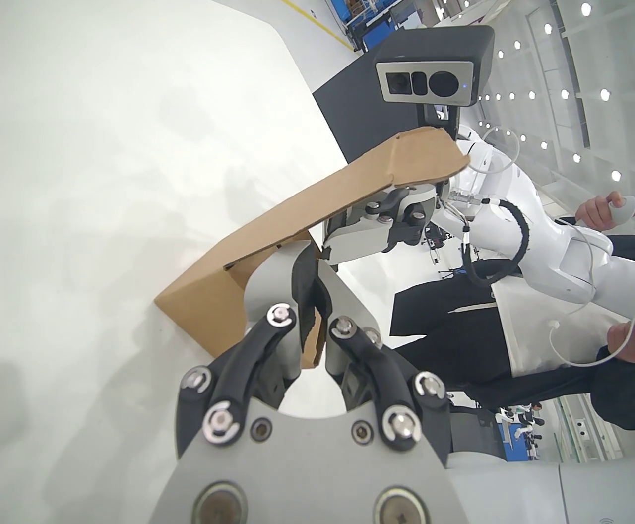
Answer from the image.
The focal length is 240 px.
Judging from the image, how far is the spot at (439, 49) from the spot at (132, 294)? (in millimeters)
approx 235 millimeters
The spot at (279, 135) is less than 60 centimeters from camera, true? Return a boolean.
True
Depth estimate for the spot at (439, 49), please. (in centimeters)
Its depth is about 12.6 centimeters.
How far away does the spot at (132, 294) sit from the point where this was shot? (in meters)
About 0.145 meters from the camera.
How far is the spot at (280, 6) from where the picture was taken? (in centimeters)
The spot at (280, 6) sits about 231.0 centimeters away.
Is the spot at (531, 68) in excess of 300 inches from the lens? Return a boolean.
False
